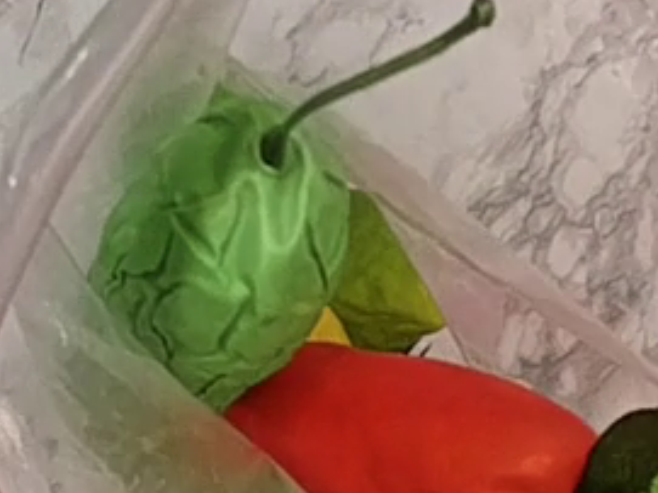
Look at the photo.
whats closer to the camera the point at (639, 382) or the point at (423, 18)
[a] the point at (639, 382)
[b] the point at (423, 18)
[b]
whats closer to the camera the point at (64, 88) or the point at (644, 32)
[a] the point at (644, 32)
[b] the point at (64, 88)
[b]
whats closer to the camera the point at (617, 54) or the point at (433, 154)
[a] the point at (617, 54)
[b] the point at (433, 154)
[b]
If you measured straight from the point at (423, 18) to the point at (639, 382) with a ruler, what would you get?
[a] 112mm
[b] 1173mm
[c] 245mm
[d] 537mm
[c]
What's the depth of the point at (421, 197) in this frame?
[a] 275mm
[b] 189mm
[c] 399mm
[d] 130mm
[c]
